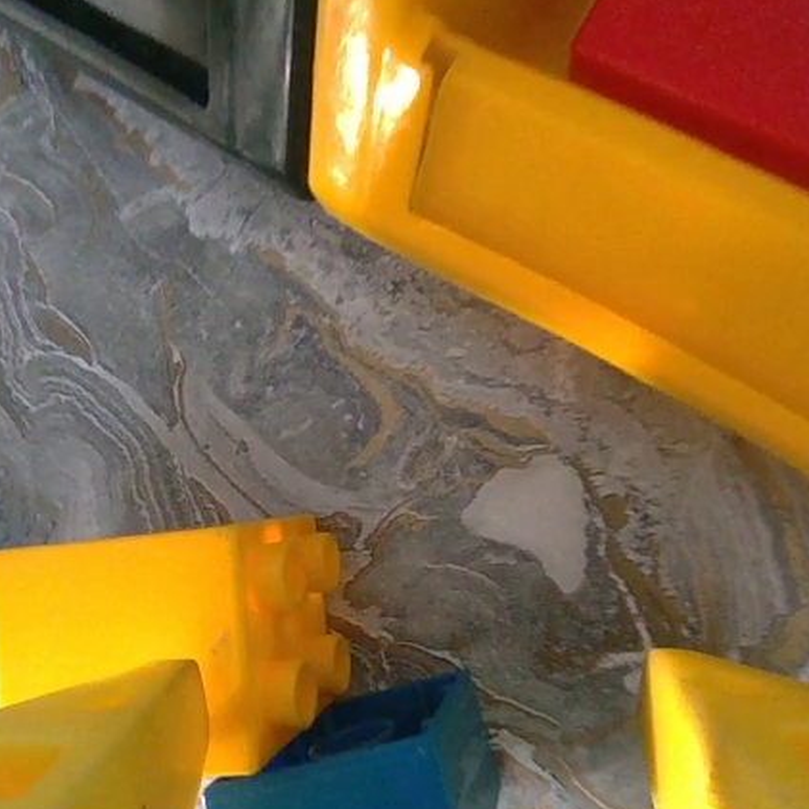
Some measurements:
After rotating the photo 90 degrees counterclockwise, is the small blue brick @ [357, 790] higher or lower than the yellow brick @ [154, 618]? Return JSON.
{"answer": "higher"}
If I add a logo on one half, which half makes it overlap the yellow brick @ [154, 618], left or right? Return JSON.
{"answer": "left"}
Taking image rows numbered from the top, is the row of the small blue brick @ [357, 790] minus the row of the yellow brick @ [154, 618] negative or positive? Return JSON.
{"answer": "positive"}
